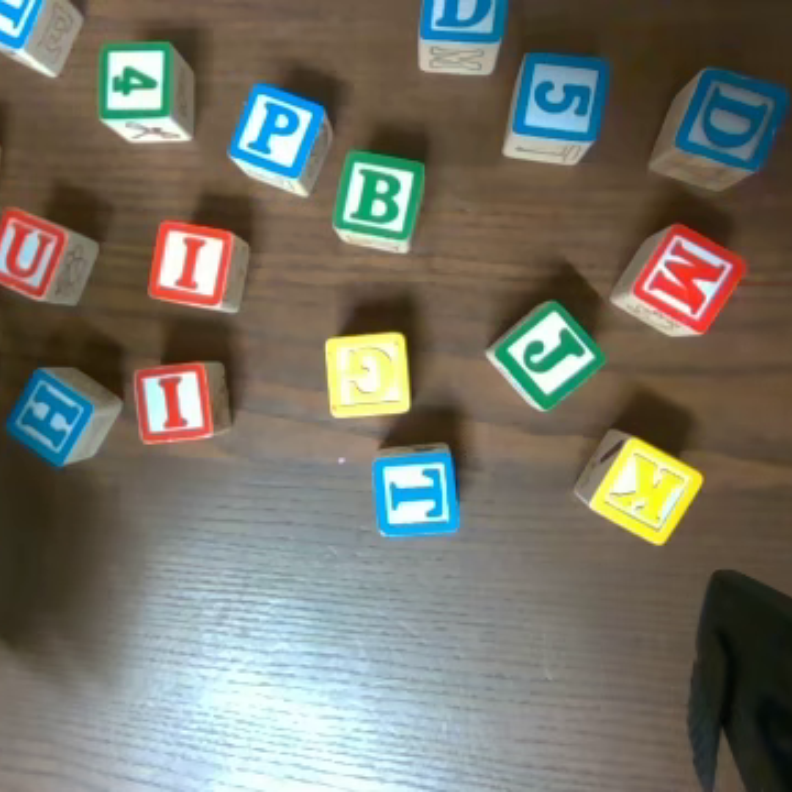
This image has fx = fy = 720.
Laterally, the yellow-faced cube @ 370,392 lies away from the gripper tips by 2.1cm right.
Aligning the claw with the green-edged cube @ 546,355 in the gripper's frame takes 8.4cm right and 2.4cm down.
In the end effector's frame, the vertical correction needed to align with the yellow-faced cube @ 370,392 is 4.1cm down.
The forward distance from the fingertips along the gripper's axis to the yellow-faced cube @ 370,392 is 17.4cm.
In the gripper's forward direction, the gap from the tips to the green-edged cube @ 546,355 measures 17.0cm.
